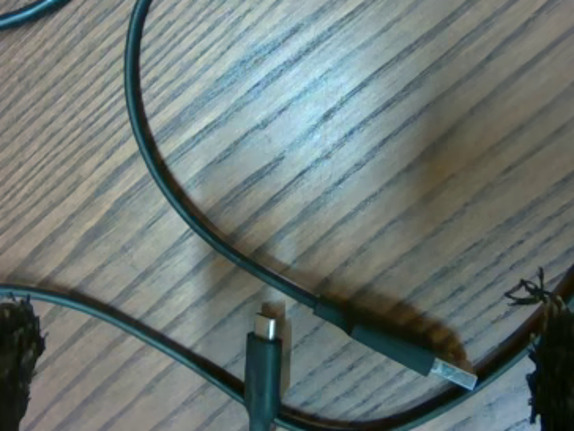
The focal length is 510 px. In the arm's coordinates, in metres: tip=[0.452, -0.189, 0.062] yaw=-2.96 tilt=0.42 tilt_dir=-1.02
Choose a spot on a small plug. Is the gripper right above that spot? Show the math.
Small plug: pixel (262, 362)
Going straight down, the gripper lands at: (325, 248)
Gap right in the image: about -0.017 m
Gap up in the image: about -0.032 m
Image right, in the arm's axes = (cos(yaw), sin(yaw)) = (cos(-2.96), sin(-2.96)) = (-0.984, -0.181)
Image up, in the arm's axes = (-sin(yaw), cos(yaw)) = (0.181, -0.984)
Move = gap right * image right + gap up * image up = -0.017 * (-0.984, -0.181) + (-0.032) * (0.181, -0.984) = (0.011, 0.035) m
Target = tip + move = (0.452, -0.189) + (0.011, 0.035) = (0.463, -0.154) m
Distance to move = sqrt(0.011^2 + 0.035^2) = 0.037 m
Lined up (within 0.02 m)? 0.037 >= 0.02, so no
